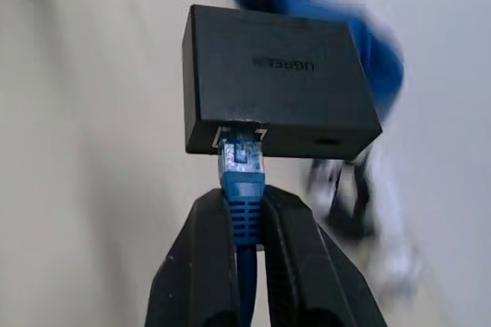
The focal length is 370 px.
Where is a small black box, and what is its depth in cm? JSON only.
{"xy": [281, 78], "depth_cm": 10.4}
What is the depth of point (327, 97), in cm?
10.4
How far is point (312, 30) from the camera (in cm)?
11.4
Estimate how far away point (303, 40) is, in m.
0.111
